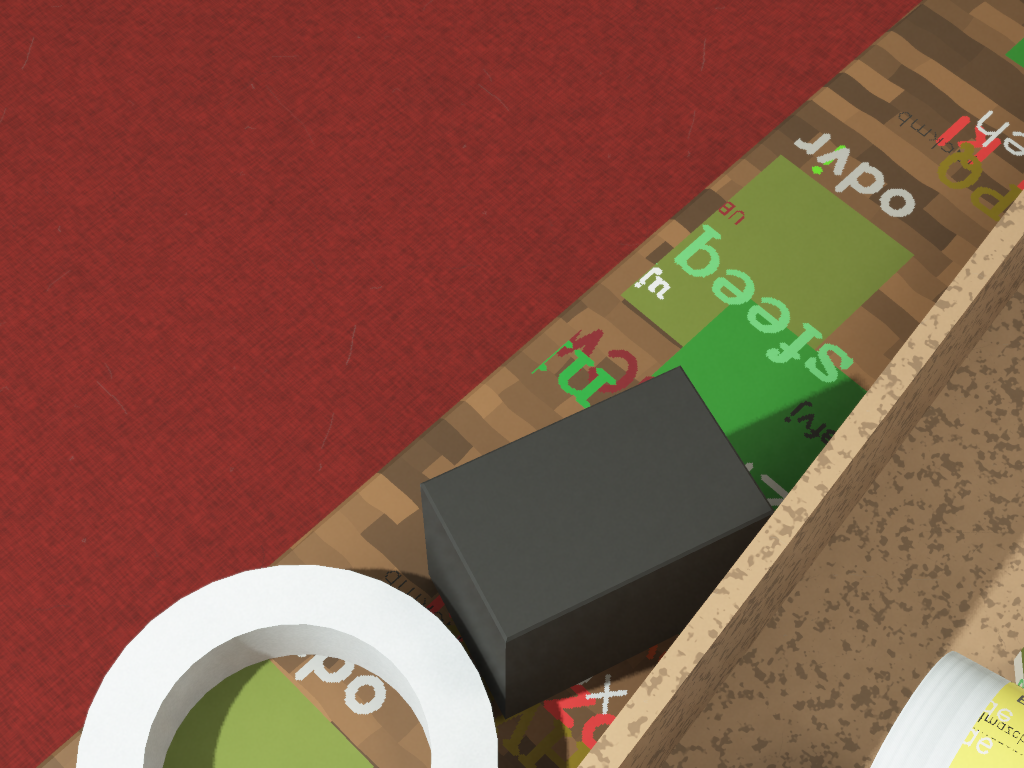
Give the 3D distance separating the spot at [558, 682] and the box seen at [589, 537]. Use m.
0.056 meters
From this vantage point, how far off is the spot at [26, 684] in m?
1.143 meters
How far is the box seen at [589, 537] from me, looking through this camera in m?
0.437 meters
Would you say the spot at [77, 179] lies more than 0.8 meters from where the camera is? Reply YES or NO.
YES
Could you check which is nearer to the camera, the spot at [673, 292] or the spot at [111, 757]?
the spot at [111, 757]
